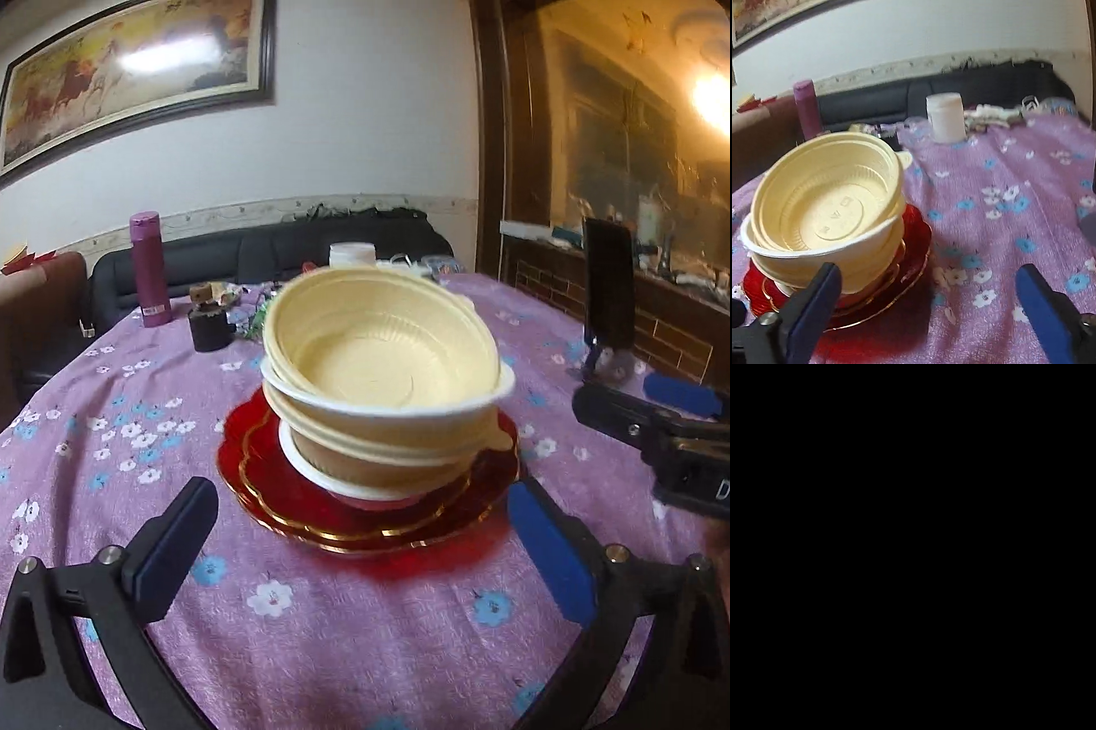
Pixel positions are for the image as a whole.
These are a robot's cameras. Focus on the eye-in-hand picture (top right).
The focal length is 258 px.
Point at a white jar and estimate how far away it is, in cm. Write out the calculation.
Pixel: (946, 116)
Endpoints: (929, 121), (964, 115)
Size in pixels = sqrt((964 - 929)**2 + (121 - 115)**2) = 36 px
Actual size ~ 8.1 cm
Distance = focal length * actual size / size in pixels = 258 * 8.1 / 36 = 58.0 cm
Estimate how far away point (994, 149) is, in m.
0.492
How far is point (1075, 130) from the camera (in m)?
0.514
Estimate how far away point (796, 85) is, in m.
0.615
